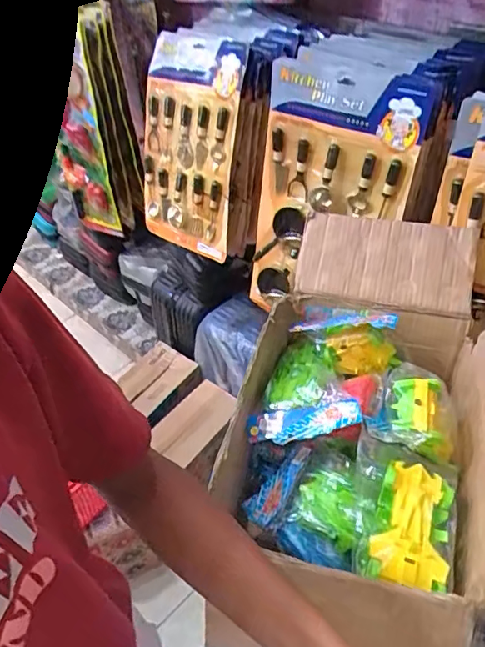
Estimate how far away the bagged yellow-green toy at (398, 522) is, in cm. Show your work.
Edges: (406, 448), (401, 585)
Physical span ≈ 17.0 cm
Span in the image = √((406 - 401)² + (585 - 448)²) = 137 px
Focal length ≈ 520 px
Depth = focal length · physical span / span in the image = 520 · 17.0 / 137 = 64.5 cm
